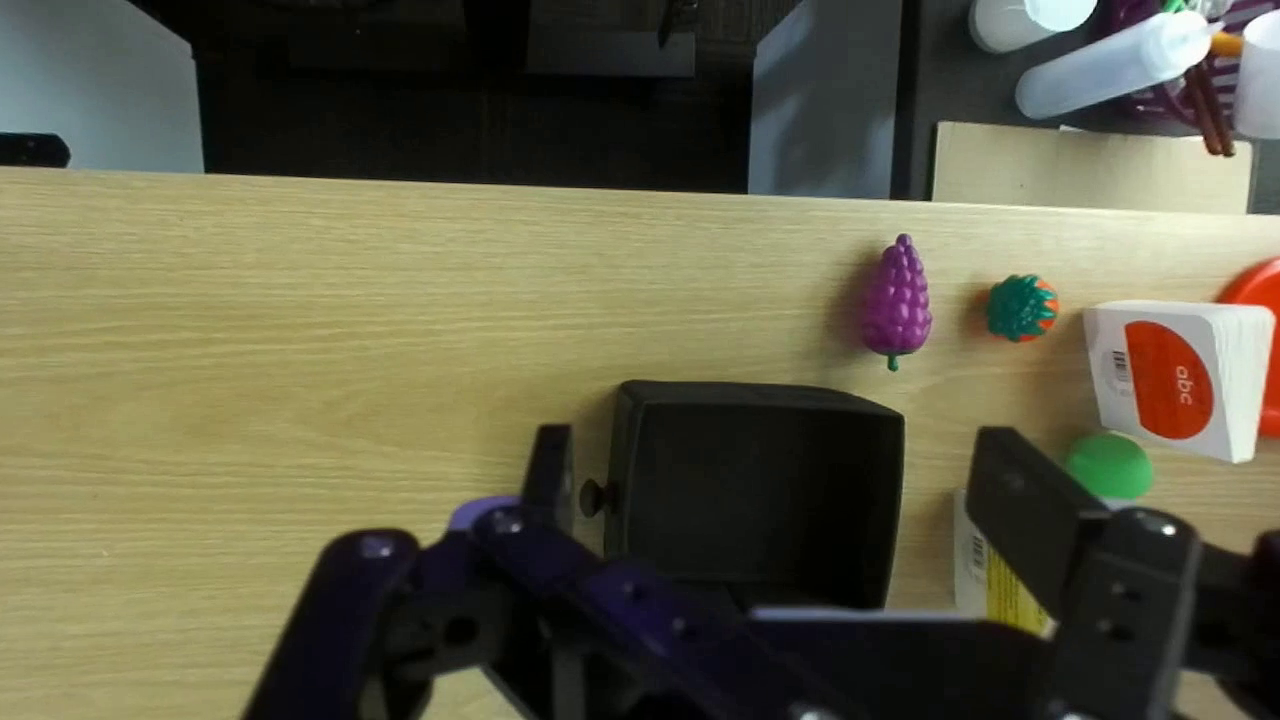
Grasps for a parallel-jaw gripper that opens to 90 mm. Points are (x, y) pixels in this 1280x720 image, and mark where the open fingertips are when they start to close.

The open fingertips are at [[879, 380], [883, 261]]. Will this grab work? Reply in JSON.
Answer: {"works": false, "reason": "slips"}

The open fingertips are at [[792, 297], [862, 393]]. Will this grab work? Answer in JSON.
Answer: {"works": false, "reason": "misses"}

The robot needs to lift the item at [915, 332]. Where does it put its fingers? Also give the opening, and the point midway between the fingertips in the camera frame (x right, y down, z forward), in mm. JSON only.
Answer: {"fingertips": [[833, 345], [935, 264]], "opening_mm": 87, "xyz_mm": [162, -38, 483]}

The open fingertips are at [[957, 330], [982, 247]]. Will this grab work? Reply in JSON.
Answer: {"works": false, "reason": "misses"}

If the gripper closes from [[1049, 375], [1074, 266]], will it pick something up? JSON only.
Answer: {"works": false, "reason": "misses"}

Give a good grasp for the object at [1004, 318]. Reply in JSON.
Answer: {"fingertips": [[994, 347], [1027, 270]]}

